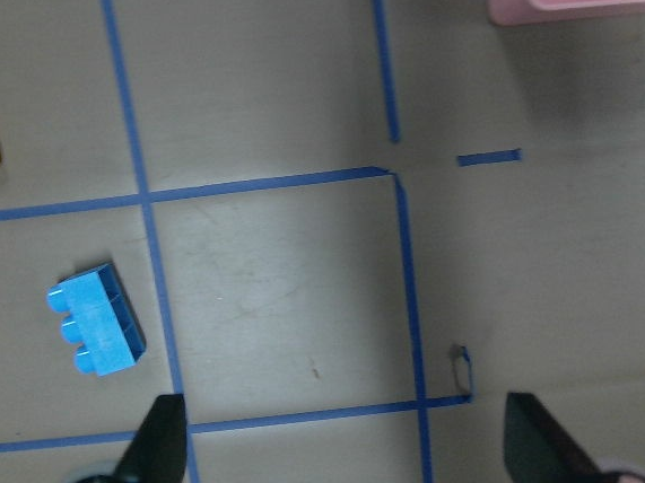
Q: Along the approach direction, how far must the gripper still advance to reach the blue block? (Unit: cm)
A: about 31.1 centimeters
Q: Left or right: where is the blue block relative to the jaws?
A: left
